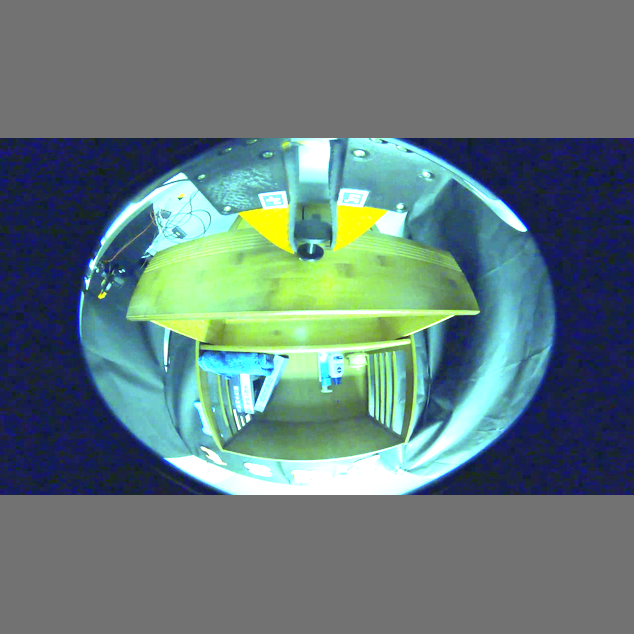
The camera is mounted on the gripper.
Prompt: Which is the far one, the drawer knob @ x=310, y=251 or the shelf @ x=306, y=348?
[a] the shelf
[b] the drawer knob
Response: [a]

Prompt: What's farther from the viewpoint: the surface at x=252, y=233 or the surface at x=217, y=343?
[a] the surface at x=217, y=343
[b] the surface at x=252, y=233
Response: [a]

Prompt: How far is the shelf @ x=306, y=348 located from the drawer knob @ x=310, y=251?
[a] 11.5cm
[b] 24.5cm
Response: [b]

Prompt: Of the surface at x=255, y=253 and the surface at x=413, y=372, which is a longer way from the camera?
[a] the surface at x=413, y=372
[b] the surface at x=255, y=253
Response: [a]

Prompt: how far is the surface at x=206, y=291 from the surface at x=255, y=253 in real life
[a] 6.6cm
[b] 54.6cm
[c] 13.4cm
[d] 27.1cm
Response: [a]

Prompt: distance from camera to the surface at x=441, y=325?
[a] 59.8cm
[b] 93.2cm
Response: [a]

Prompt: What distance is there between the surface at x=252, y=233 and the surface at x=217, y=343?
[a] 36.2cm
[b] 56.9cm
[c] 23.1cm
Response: [a]

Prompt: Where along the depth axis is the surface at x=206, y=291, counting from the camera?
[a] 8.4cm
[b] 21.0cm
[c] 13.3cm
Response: [c]

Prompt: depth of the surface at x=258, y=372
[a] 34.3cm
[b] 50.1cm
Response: [a]

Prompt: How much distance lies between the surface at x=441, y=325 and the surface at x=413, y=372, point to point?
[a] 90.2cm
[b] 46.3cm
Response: [b]

